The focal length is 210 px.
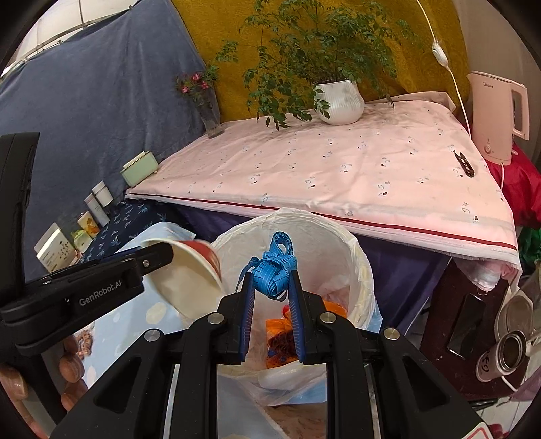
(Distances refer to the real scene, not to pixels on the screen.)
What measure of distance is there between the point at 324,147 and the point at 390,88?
48.5 cm

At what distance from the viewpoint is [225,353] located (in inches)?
2.43

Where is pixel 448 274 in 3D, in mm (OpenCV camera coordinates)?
(446, 119, 377)

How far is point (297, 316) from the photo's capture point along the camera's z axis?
0.265 feet

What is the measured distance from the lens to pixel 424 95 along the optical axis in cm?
48.4

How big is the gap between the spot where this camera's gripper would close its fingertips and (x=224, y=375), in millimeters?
127

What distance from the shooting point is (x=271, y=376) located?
0.509ft

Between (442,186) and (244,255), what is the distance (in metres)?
0.350

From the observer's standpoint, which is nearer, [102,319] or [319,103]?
[102,319]

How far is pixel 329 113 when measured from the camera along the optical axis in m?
0.533

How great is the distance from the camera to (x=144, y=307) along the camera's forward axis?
0.292 m

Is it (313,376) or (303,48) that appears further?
(303,48)

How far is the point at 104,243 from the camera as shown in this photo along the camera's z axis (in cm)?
67.9

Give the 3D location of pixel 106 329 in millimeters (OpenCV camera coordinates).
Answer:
(-322, 199, 275)

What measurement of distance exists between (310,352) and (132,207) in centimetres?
109.3

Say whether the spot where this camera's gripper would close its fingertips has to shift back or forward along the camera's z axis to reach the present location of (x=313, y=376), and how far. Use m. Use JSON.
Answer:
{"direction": "forward", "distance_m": 0.046}

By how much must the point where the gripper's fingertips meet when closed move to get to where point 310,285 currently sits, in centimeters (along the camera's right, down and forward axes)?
(7.9, 8.5, 28.6)

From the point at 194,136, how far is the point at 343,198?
1195 millimetres

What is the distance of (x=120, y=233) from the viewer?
0.685 meters

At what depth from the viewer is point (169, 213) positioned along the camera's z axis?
2.831ft

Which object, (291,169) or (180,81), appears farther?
(180,81)

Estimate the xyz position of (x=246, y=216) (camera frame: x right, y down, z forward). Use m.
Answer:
(-0.048, -0.019, 0.398)

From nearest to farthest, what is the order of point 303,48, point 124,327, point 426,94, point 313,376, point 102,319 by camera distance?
point 313,376 → point 124,327 → point 102,319 → point 303,48 → point 426,94

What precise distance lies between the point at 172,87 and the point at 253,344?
1298mm

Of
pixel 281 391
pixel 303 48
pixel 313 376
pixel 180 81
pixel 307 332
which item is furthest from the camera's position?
pixel 180 81

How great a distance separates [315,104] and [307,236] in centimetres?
42.1

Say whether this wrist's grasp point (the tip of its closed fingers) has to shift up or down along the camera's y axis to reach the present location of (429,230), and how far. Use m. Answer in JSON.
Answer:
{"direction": "up", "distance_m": 0.032}
